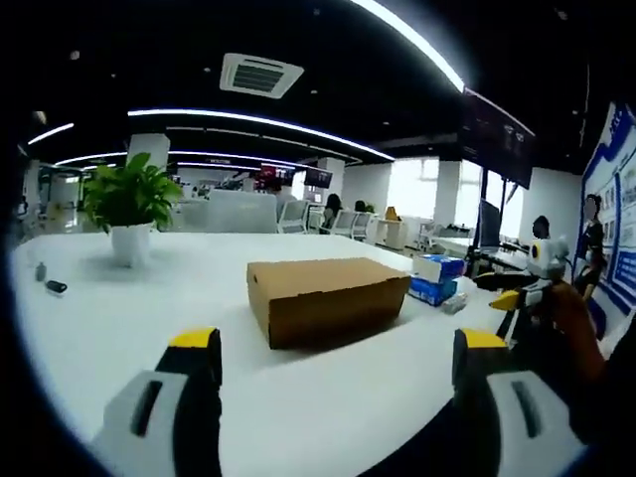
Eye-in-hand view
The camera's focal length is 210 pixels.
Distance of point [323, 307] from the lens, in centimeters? 31.3 centimeters.
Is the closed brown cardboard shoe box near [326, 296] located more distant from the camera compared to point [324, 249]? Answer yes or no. No.
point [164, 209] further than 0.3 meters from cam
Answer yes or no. Yes.
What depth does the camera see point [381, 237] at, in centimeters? 502.8 centimeters.
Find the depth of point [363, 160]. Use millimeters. 5702 millimeters.
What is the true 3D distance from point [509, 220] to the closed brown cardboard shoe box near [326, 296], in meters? 4.342 meters.
